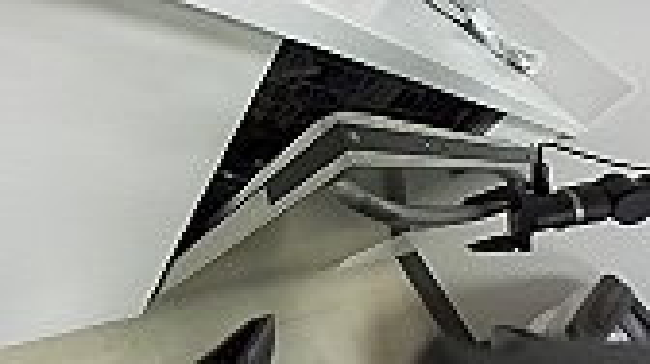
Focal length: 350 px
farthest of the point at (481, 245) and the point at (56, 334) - the point at (56, 334)
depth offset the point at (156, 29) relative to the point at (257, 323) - 19.7 cm
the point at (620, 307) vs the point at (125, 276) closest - the point at (125, 276)
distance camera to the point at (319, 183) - 38.8 cm
